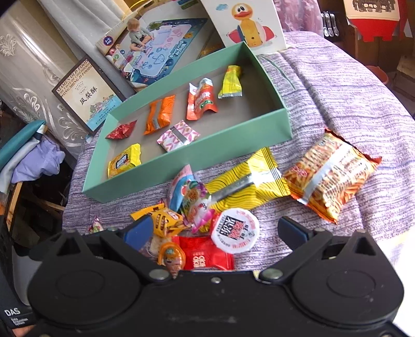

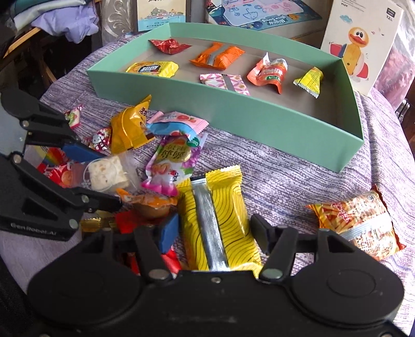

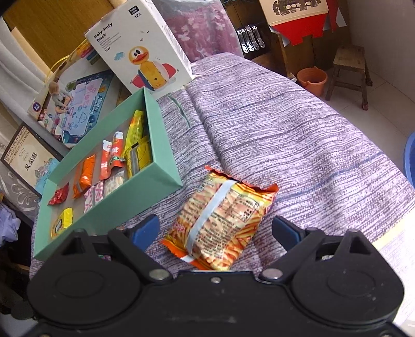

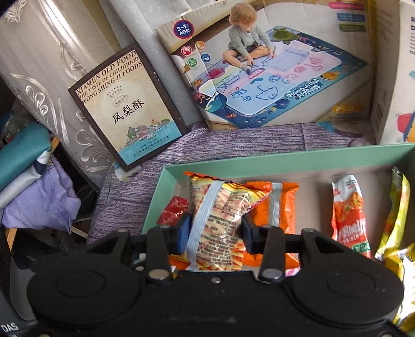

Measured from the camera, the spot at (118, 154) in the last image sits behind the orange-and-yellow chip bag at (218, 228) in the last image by 25.3 cm.
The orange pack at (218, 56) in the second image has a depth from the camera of 27.7 cm.
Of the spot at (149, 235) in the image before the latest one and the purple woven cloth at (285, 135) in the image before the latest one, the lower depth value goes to the spot at (149, 235) in the image before the latest one.
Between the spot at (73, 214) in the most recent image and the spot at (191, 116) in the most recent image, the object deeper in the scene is the spot at (191, 116) in the most recent image.
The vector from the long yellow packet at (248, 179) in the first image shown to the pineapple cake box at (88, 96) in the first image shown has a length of 57.0 cm.
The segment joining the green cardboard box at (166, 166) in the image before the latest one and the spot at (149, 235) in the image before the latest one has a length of 12.1 cm.
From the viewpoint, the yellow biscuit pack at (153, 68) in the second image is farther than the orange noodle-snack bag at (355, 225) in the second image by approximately 13.7 cm.
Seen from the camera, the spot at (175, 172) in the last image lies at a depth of 29.0 cm.
